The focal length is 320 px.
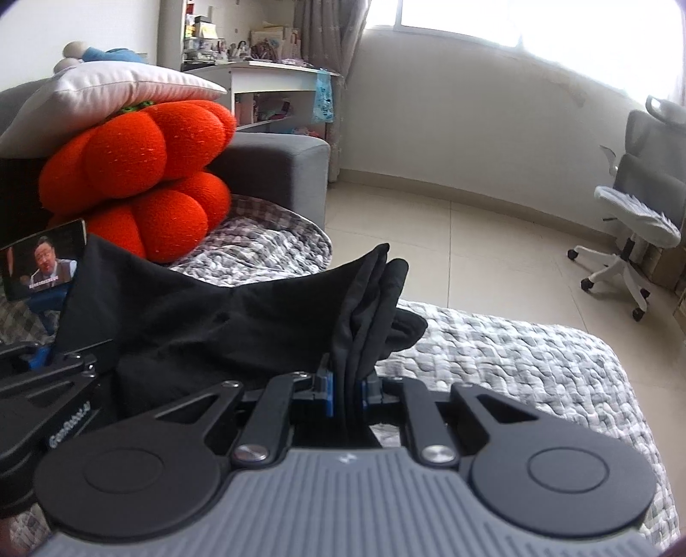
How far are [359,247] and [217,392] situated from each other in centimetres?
139.8

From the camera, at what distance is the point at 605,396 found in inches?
10.67

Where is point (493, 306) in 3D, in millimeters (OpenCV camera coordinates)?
(582, 85, 1144)

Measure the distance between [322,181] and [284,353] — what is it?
61.5 cm

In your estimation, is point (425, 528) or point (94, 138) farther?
point (94, 138)

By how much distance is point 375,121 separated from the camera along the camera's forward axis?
75.68 inches

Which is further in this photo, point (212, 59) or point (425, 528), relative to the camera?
point (212, 59)

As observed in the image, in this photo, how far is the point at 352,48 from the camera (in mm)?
1586

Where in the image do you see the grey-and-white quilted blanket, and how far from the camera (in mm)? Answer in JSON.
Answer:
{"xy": [515, 356], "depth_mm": 329}

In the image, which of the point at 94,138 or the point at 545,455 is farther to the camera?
the point at 94,138

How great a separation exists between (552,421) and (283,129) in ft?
6.68

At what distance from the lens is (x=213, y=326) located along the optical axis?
180 millimetres

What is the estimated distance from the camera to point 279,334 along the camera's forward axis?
0.580 ft

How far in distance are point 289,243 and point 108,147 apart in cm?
37.5

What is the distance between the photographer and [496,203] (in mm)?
1948

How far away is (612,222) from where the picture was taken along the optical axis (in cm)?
166.8

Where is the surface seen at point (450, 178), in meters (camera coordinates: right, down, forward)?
(0.715, -0.708, 1.981)

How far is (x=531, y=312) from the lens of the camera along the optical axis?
111.5 cm
